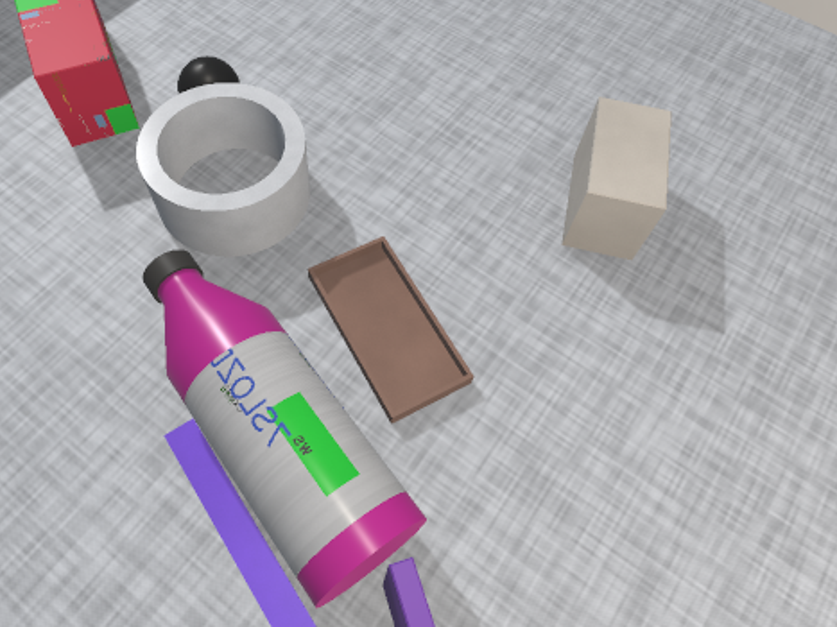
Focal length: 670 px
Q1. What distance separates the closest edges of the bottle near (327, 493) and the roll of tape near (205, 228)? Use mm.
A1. 21 mm

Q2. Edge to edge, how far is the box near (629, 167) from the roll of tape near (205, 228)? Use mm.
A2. 166 mm

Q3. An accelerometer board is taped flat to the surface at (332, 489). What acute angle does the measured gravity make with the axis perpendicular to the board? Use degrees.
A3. 1°

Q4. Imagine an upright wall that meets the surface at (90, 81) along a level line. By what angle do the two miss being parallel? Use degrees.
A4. 0°

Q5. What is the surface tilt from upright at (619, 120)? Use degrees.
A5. 90°

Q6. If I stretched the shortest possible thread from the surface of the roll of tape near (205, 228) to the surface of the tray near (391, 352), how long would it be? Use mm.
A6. 33 mm

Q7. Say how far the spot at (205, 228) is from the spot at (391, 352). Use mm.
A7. 131 mm

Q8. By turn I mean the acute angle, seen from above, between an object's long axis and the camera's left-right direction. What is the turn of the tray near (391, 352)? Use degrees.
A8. 60°

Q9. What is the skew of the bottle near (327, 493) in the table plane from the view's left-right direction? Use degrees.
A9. 52°

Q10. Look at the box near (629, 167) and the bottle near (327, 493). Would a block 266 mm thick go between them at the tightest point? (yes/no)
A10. no

